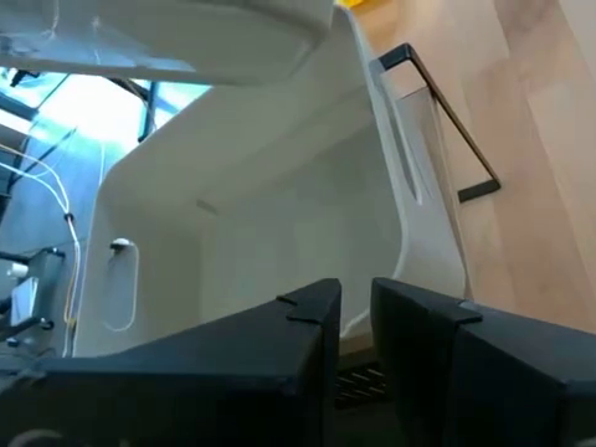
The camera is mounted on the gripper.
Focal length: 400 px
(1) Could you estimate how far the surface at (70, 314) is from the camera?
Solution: 229.8 centimeters.
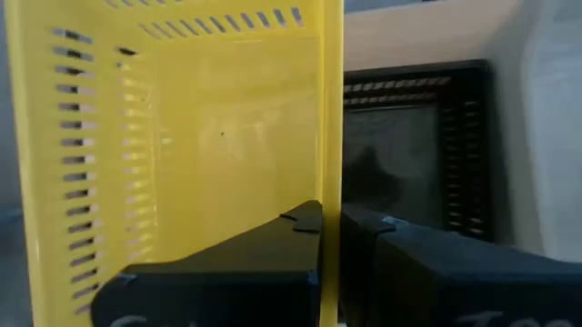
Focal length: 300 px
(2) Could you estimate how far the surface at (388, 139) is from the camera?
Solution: 23.9 centimeters.
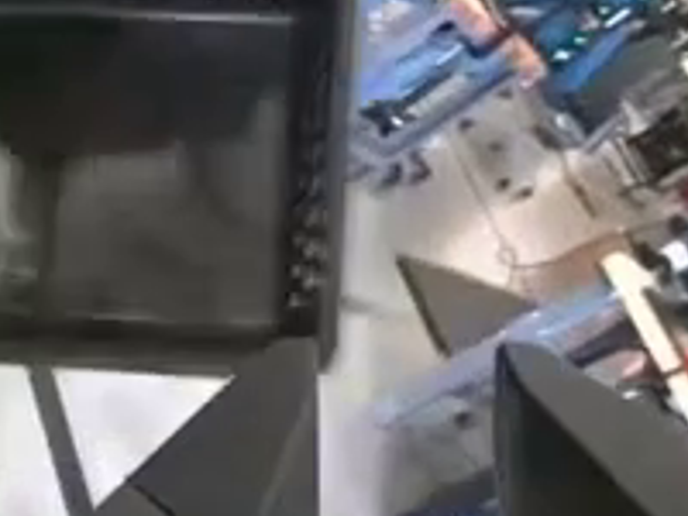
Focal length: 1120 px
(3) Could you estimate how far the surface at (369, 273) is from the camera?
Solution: 341.5 centimeters.
